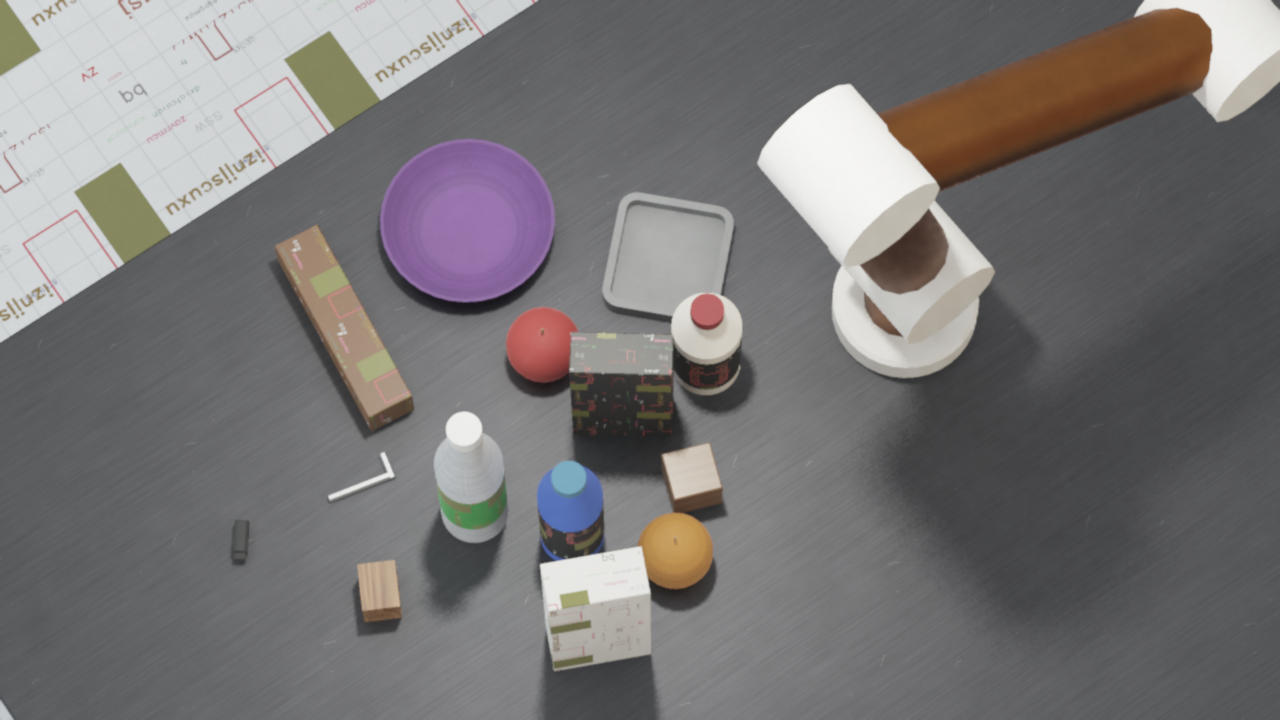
(1) Say the depth of the tray at [665, 254]. (in metres)
Solution: 4.05 m
(2) what is distance of the bottle at [470, 481] to the camera
(in metres)
Solution: 3.82 m
(3) Tell me how far into the scene the block at [691, 478] sits, measured from the camera. (in metres)
Solution: 3.94 m
(4) I'm checking: the surface at [456, 233] further than 5.3 m from the camera?
Solution: No
(5) Estimate depth: the surface at [994, 187]. (in metres)
Solution: 4.08 m
(6) What's the distance to the surface at [74, 549] from the camera position? (in metres)
Solution: 3.97 m
